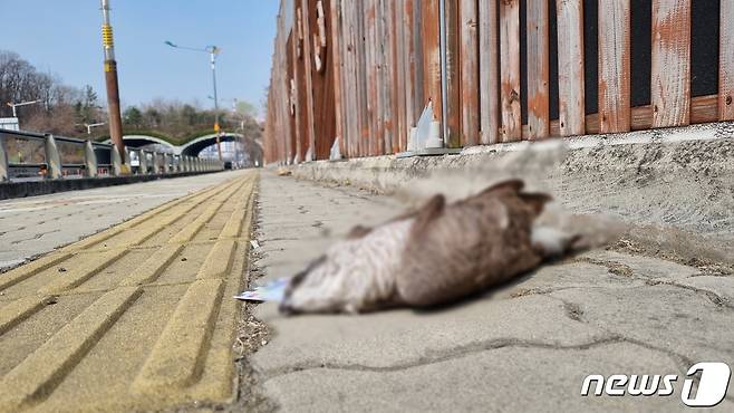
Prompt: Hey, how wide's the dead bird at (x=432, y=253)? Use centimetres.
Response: Roughly 12.6 cm.

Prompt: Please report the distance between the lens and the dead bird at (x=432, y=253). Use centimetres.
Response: Roughly 95.5 cm.

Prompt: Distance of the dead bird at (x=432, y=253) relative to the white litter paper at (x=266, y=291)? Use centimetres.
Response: Roughly 23.7 cm.

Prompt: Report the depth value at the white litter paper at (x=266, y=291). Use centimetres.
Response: Roughly 101.6 cm.

